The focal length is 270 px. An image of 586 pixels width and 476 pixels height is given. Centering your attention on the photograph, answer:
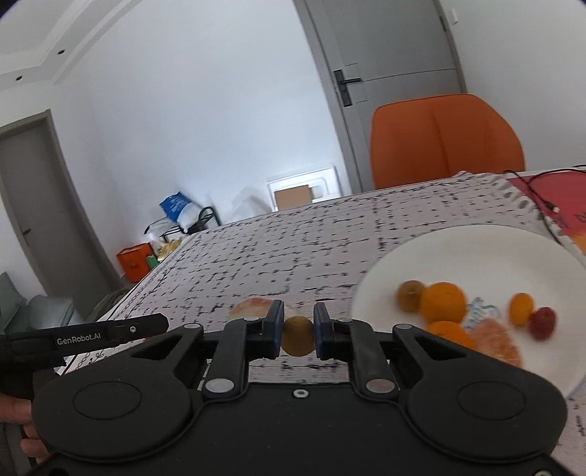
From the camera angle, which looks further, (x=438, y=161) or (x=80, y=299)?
(x=80, y=299)

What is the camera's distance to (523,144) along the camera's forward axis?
857 millimetres

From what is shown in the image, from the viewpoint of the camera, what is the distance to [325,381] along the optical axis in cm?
18.8

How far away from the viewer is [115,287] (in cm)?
236.6

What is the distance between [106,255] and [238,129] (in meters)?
1.936

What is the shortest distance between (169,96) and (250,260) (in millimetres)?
1836

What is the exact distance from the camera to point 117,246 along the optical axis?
7.619ft

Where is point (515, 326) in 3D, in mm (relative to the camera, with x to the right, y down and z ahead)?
(166, 65, 156)

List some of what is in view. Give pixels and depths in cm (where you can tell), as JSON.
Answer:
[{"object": "pale pinkish peeled segment", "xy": [496, 344], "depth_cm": 13.5}, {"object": "small orange fruit", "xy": [520, 308], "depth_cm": 15.0}, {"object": "red berry-like fruit", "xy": [542, 322]}, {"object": "white plate", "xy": [476, 249], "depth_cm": 22.5}, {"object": "small brownish-green fruit", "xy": [299, 336], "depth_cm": 11.9}, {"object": "brownish fruit", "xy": [410, 295], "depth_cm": 20.5}]

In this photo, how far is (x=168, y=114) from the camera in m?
1.675

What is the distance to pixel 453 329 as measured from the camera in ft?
0.477

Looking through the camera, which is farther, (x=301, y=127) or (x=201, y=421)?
(x=301, y=127)

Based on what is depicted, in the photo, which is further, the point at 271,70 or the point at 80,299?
the point at 80,299

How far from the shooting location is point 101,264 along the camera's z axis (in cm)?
225.0

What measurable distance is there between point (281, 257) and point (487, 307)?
26.6 centimetres

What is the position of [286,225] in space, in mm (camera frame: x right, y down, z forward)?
(-26, -31, 483)

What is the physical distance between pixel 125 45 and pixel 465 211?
97.49 inches

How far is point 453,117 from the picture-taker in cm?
64.3
